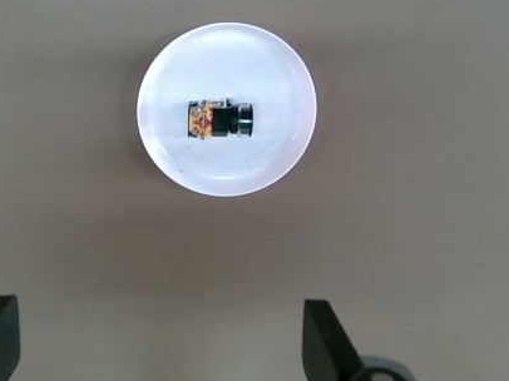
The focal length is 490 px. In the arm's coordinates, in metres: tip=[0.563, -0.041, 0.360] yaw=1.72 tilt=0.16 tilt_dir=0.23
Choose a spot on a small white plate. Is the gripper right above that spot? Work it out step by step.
Small white plate: at (232, 60)
Going straight down, the gripper lands at: (179, 98)
Error right in the image ≈ 0.056 m
Error up in the image ≈ 0.039 m
Image right, in the arm's axes = (cos(yaw), sin(yaw)) = (cos(1.72), sin(1.72)) = (-0.149, 0.989)
Image up, in the arm's axes = (-sin(yaw), cos(yaw)) = (-0.989, -0.149)
Move = error right * image right + error up * image up = 0.056 * (-0.149, 0.989) + 0.039 * (-0.989, -0.149) = (-0.047, 0.050) m
New position = tip + move = (0.563, -0.041) + (-0.047, 0.050) = (0.516, 0.009) m
Distance to move = sqrt((-0.047)^2 + 0.050^2) = 0.069 m
Lined up (within 0.02 m)? 0.069 >= 0.02, so no
